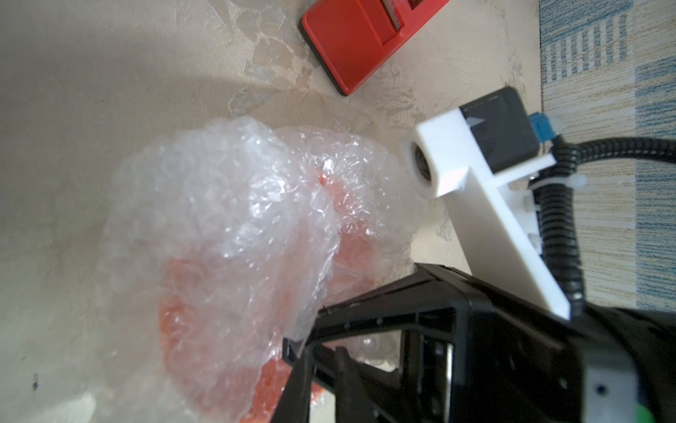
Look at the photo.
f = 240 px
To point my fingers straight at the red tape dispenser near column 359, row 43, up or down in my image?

up

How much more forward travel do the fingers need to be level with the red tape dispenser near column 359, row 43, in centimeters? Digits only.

13.1

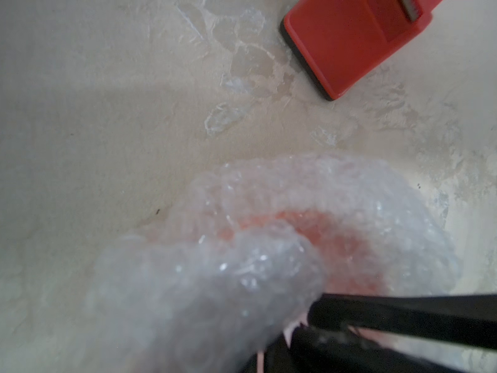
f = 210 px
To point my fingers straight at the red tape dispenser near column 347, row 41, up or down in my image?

up

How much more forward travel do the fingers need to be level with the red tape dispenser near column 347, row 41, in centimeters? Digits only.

8.9

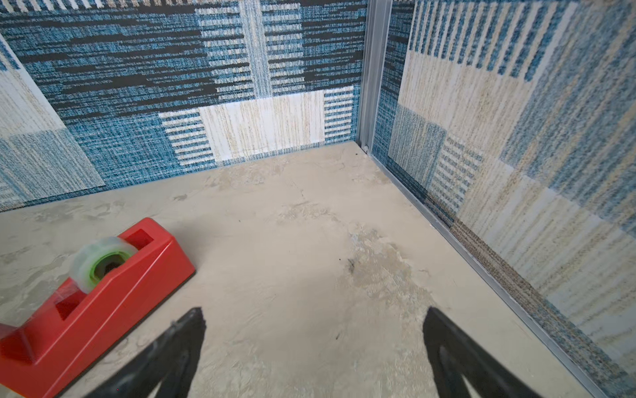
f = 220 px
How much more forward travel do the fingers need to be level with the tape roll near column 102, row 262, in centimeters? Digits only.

10.1

